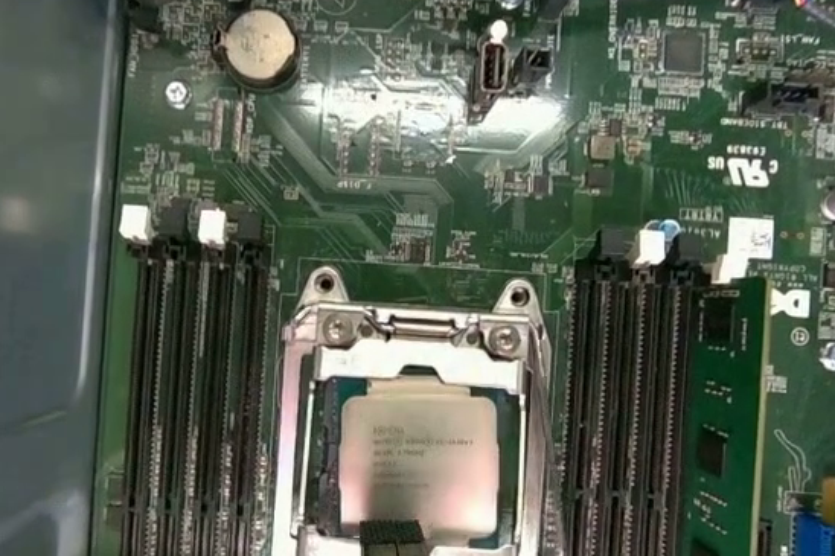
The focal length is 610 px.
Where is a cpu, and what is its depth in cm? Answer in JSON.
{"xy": [416, 451], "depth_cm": 15.6}
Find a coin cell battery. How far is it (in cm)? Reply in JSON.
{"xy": [255, 43], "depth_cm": 17.0}
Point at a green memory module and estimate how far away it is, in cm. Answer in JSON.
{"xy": [719, 457], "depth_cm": 15.1}
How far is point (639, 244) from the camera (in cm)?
15.6
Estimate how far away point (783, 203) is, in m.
0.174
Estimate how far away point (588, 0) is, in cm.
17.5
